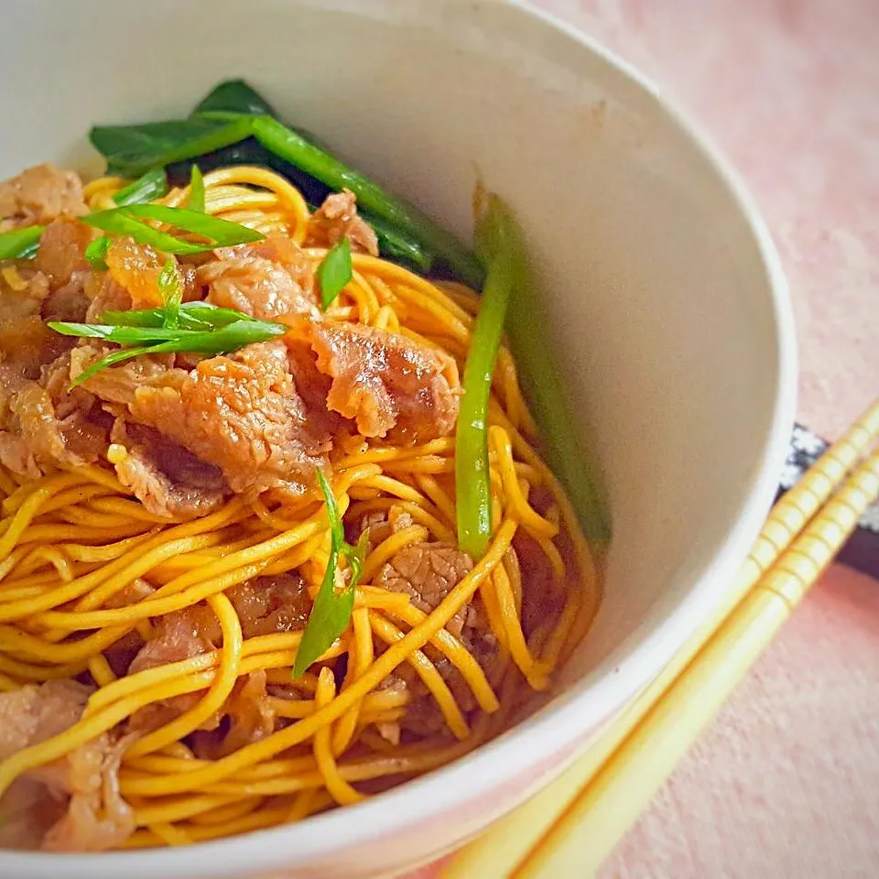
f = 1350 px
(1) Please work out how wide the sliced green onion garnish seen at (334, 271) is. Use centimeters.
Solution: ~0.7 cm
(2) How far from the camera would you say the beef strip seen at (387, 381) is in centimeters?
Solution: ~23.1 cm
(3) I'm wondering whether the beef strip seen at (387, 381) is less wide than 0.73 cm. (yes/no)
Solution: No
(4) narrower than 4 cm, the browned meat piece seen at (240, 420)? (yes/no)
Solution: Yes
